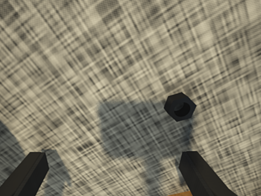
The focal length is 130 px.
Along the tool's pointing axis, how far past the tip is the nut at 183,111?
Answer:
0.7cm
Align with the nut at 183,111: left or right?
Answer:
Right
